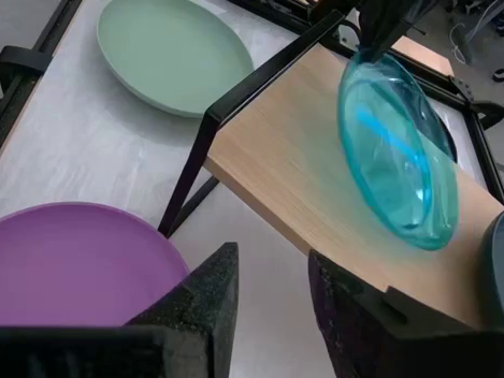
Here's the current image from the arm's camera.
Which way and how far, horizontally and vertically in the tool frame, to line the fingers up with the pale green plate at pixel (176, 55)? Left 0.087 m, then up 0.066 m
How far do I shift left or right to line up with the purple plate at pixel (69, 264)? Left 0.147 m
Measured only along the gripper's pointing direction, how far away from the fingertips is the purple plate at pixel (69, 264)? Approximately 0.149 m
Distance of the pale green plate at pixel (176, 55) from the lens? Approximately 0.442 m
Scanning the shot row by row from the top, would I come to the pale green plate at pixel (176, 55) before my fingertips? Yes
